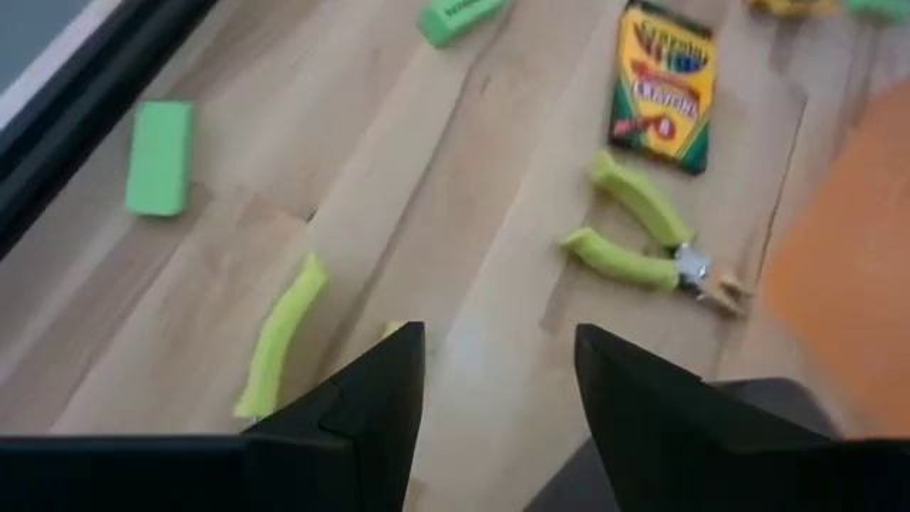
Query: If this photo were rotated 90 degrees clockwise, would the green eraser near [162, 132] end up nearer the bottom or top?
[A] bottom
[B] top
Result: B
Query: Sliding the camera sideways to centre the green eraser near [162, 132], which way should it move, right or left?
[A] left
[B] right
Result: A
